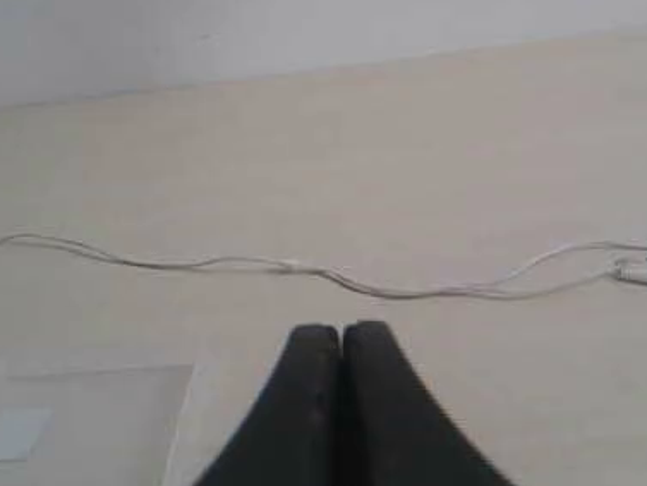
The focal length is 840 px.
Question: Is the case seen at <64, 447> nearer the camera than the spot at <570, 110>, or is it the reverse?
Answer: the case seen at <64, 447>

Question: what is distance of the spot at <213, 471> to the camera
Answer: 8.4 cm

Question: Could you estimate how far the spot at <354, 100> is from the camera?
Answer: 65.9 cm

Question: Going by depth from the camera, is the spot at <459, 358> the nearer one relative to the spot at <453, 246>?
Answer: yes

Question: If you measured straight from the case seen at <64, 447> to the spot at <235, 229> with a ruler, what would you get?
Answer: 17.6 cm

